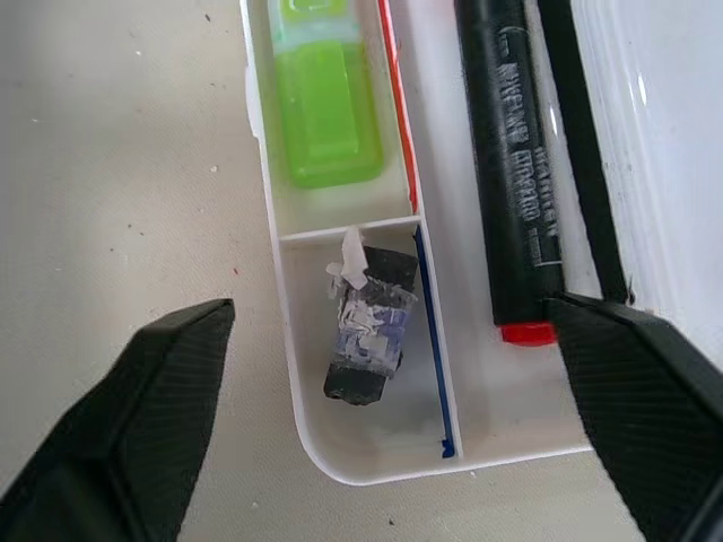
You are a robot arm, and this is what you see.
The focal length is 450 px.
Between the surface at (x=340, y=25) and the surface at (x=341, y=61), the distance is 11 mm.
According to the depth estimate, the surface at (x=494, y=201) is 122 mm from the camera.
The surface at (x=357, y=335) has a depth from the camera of 112 mm.
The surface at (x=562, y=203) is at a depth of 123 mm.
